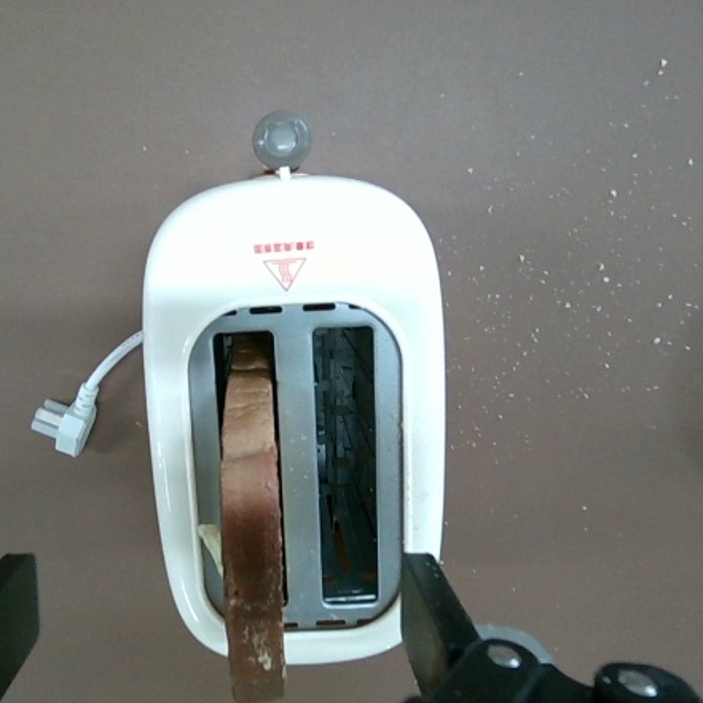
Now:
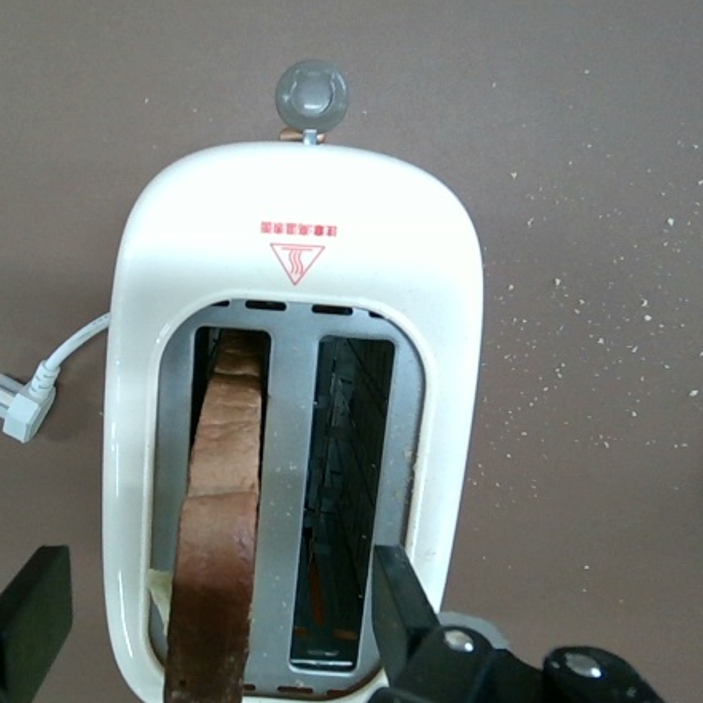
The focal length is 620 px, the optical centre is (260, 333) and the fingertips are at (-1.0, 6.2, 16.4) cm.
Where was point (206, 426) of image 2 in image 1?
[230, 409]
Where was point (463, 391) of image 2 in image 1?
[432, 358]
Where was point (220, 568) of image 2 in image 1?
[254, 506]
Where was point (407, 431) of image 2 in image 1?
[392, 396]
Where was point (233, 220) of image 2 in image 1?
[231, 246]
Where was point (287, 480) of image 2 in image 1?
[301, 449]
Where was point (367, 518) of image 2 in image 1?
[373, 475]
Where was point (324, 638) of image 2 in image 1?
[350, 580]
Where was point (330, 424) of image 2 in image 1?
[335, 404]
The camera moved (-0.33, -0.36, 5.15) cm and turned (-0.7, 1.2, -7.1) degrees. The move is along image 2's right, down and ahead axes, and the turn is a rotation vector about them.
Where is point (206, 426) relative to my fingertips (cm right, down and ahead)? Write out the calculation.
Same point in image 1: (230, 409)
Lens distortion: small
Corrected for the turn = (230, 409) rotated by (0.7, -1.2, 7.1) degrees = (208, 396)
Disparity in y = 396 - 426 = -30 px
Pixels from centre = 396 - 333 = 63 px
Depth = (focal length * move down - pixels from centre * move ahead) / disparity = (620 * (-0.36) - 63 * 5.15) / (-30) = (-223.2 - 324.45) / (-30) = -547.65 / (-30) = 18.3 cm
Right of the camera = (x - centre x) * depth / focal length = (206 - 260) * 18.3 / 620 = -1.6 cm
Down from the camera = (y - centre y) * depth / focal length = (426 - 333) * 18.3 / 620 = 2.7 cm
Offset = (right, down, depth) - fingertips = (-1.6, 2.7, 18.3) - (-1.0, 6.2, 16.4) = (-0.6, -3.5, 1.9) cm
Would the fingertips close on that exact spot? no
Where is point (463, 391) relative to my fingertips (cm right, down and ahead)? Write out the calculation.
Same point in image 1: (432, 358)
Lens distortion: small
Corrected for the turn = (432, 358) rotated by (0.7, -1.2, 7.1) degrees = (414, 370)
Disparity in x = 414 - 463 = -49 px
Pixels from centre = 414 - 260 = 154 px
Depth = (focal length * move right - pixels from centre * move ahead) / disparity = (620 * (-0.33) - 154 * 5.15) / (-49) = (-204.6 - 793.1) / (-49) = -997.7 / (-49) = 20.4 cm
Right of the camera = (x - centre x) * depth / focal length = (463 - 260) * 20.4 / 620 = 6.7 cm
Down from the camera = (y - centre y) * depth / focal length = (391 - 333) * 20.4 / 620 = 1.9 cm
Offset = (right, down, depth) - fingertips = (6.7, 1.9, 20.4) - (-1.0, 6.2, 16.4) = (7.7, -4.3, 4.0) cm
Would the fingertips close on that exact spot? no
